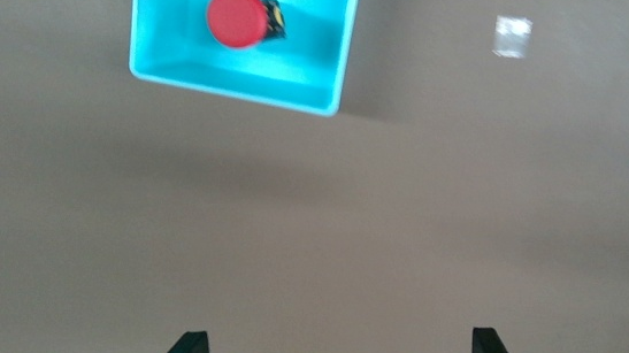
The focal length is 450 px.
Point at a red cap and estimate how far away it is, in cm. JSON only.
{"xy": [236, 12], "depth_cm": 28.4}
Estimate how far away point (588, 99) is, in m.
0.380
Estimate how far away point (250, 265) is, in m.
0.421
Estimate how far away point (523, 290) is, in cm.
43.0
